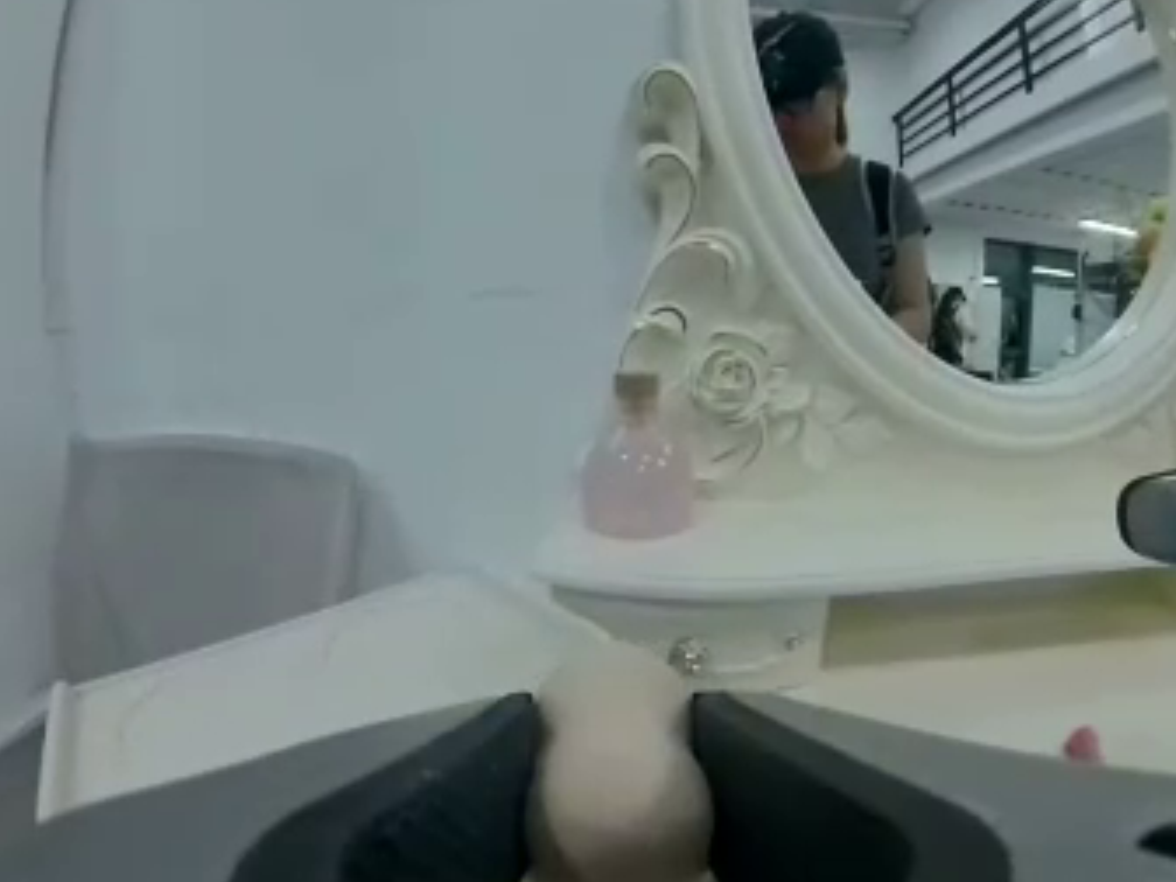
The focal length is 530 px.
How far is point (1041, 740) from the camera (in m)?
0.23
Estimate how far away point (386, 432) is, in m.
0.46
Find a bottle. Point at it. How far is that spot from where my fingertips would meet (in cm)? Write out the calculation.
Where the fingertips would meet: pixel (637, 683), depth ≈ 11.0 cm
Bottle: pixel (638, 481), depth ≈ 33.7 cm
Ahead = object depth - fingertip depth = 33.7 - 11.0 = 22.7 cm
Right of the fingertips ≈ 1.6 cm
Down from the fingertips ≈ -2.7 cm
Total distance = √(ahead² + right² + down²) = √(22.7² + 1.6² + (-2.7)²) = 22.9 cm
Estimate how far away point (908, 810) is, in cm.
5.3
